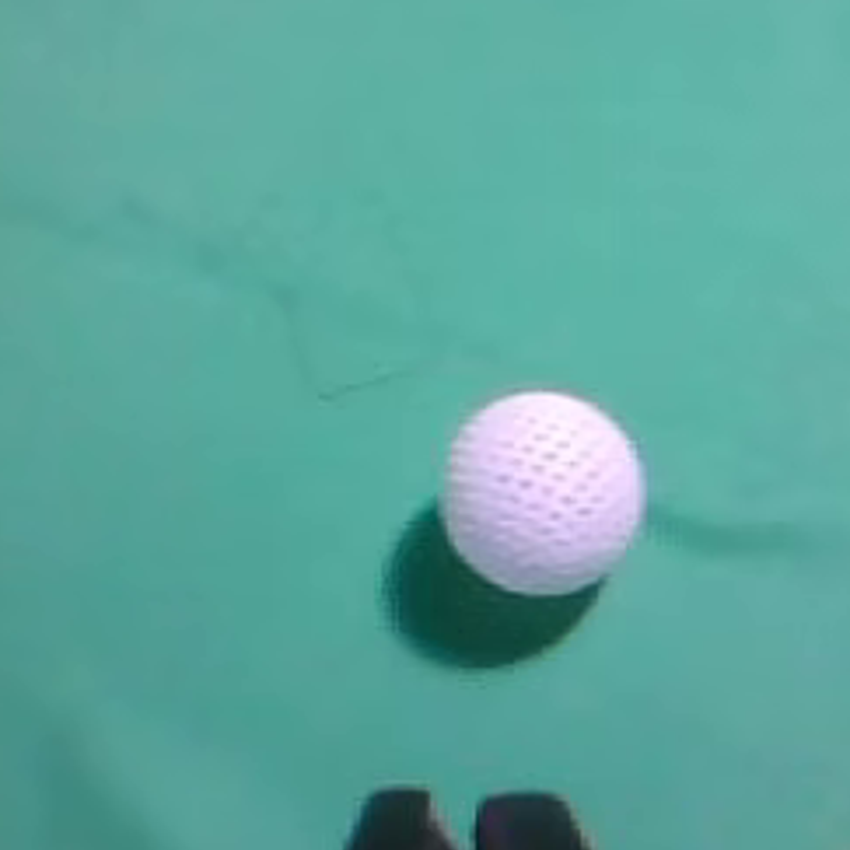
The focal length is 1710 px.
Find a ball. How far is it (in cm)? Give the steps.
Position in the image: (547, 491)
Edge pixels: (524, 595), (565, 392)
Apparent size = sqrt((565 - 524)**2 + (595 - 392)**2) = 207 px
True size ~ 4.0 cm
Depth = focal length * true size / apparent size = 1710 * 4.0 / 207 = 33.0 cm
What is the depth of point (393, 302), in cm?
39.7
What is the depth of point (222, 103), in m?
0.430
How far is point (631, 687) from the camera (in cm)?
35.0
